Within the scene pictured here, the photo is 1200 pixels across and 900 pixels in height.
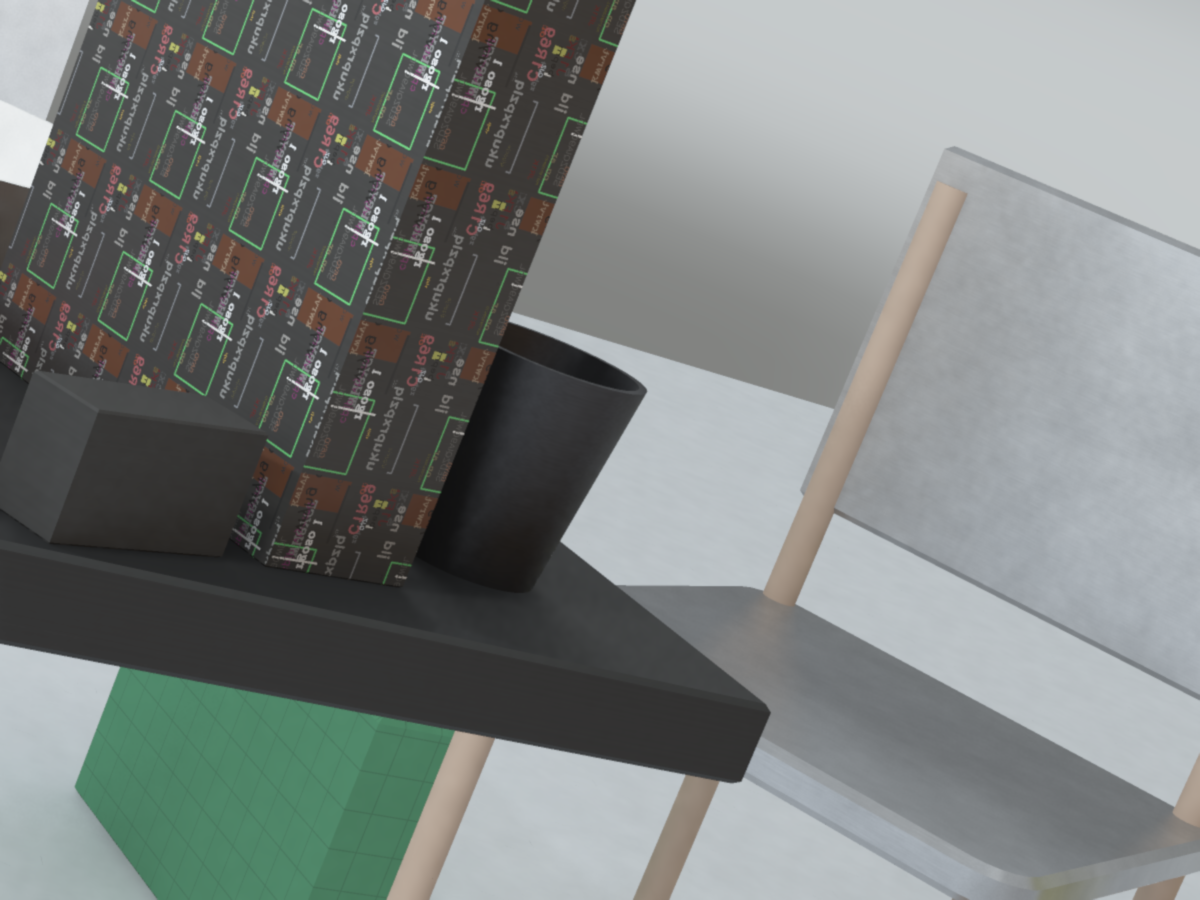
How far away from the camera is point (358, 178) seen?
83.9cm

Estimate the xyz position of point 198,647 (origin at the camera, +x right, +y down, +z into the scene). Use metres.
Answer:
(-0.117, 0.058, 0.805)

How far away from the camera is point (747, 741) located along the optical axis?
923mm

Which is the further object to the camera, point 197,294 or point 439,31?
point 197,294

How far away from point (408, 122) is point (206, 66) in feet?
0.355

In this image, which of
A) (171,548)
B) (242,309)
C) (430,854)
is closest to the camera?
(171,548)

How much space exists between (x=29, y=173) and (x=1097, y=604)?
3.632 feet

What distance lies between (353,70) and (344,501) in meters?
0.133

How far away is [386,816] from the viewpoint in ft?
7.137

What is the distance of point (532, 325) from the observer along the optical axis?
21.185ft

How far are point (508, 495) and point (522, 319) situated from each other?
5583mm

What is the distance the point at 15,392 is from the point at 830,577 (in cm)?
405.5

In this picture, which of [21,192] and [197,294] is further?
[21,192]

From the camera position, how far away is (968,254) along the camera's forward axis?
2.167 metres

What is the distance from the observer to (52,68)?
1.546m

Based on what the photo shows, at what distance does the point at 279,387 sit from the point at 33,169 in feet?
1.369

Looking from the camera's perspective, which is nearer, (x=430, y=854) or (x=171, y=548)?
(x=171, y=548)

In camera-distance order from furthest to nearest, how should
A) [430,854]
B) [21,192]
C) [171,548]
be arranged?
1. [430,854]
2. [21,192]
3. [171,548]

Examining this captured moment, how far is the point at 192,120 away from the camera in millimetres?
904

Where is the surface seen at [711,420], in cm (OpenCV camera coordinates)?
(24.8, -6.6, 613.8)

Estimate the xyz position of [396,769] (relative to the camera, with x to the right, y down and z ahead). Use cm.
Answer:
(-16.0, 25.1, 216.4)

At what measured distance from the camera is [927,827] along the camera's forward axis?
5.730 feet

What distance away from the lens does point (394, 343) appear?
840mm
